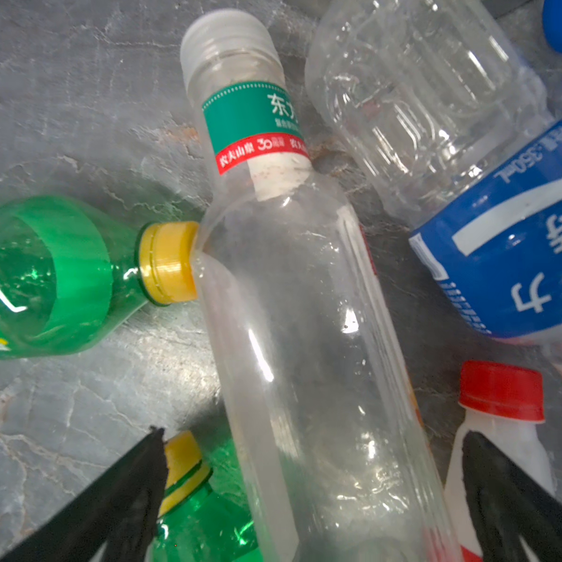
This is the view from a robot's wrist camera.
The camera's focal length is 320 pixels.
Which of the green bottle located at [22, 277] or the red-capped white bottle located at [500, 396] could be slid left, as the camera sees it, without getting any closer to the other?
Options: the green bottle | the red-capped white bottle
the green bottle
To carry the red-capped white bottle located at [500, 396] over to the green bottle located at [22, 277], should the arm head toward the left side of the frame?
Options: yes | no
yes
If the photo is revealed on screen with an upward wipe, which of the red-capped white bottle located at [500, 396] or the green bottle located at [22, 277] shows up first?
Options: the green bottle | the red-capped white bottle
the red-capped white bottle
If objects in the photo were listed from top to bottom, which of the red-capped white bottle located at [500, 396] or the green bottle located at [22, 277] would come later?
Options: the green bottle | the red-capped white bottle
the red-capped white bottle
